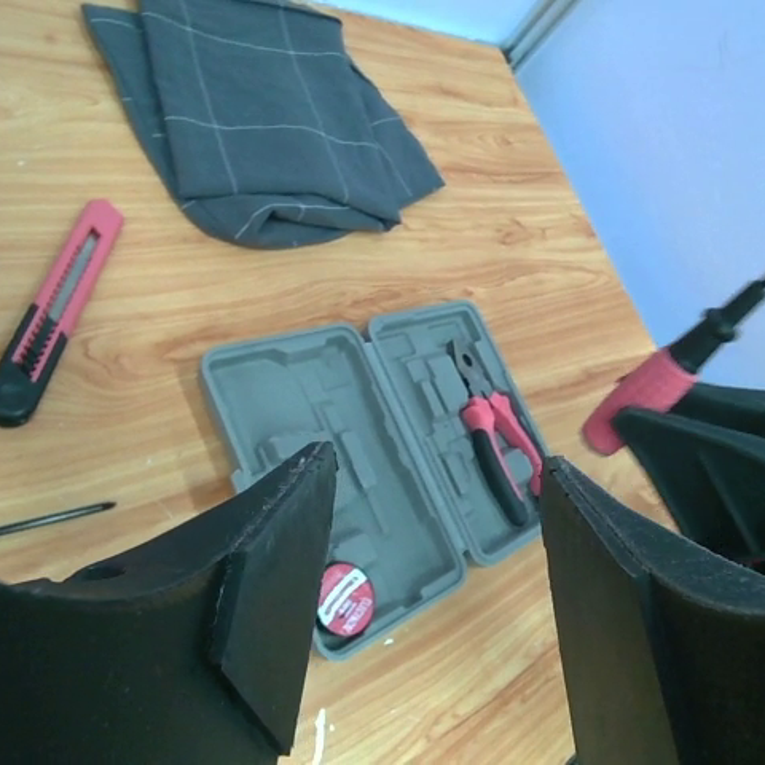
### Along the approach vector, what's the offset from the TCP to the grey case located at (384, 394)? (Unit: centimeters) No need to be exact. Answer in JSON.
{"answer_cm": 20}

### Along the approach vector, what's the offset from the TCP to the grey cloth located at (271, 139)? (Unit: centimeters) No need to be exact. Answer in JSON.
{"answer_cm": 37}

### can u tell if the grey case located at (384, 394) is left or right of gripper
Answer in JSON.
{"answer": "left"}

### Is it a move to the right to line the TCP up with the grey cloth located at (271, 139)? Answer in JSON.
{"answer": false}

